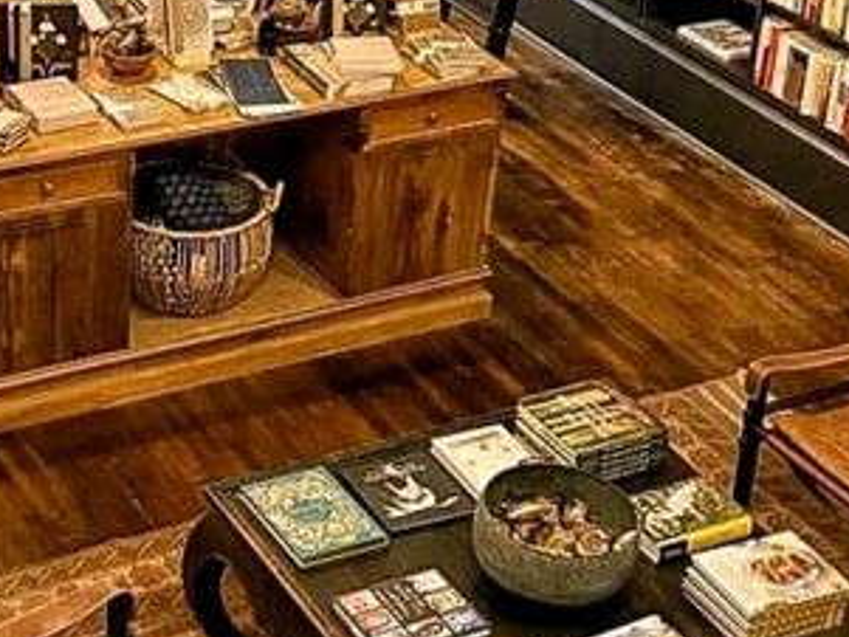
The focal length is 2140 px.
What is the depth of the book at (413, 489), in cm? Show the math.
Opposite edges: (337, 471), (471, 510)
Real size ≈ 27.8 cm
Apparent size = √((471 - 337)² + (510 - 471)²) = 140 px
Depth = focal length · real size / apparent size = 2140 · 27.8 / 140 = 424.9 cm
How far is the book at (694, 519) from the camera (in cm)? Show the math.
Opposite edges: (639, 547), (752, 516)
Real size ≈ 22.7 cm
Apparent size = √((752 - 639)² + (547 - 516)²) = 117 px
Depth = focal length · real size / apparent size = 2140 · 22.7 / 117 = 415.2 cm
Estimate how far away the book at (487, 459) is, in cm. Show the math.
Opposite edges: (447, 474), (508, 428)
Real size ≈ 15.4 cm
Apparent size = √((508 - 447)² + (474 - 428)²) = 76 px
Depth = focal length · real size / apparent size = 2140 · 15.4 / 76 = 433.6 cm
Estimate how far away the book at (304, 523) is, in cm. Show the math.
Opposite edges: (237, 490), (388, 540)
Real size ≈ 31.2 cm
Apparent size = √((388 - 237)² + (540 - 490)²) = 159 px
Depth = focal length · real size / apparent size = 2140 · 31.2 / 159 = 419.9 cm
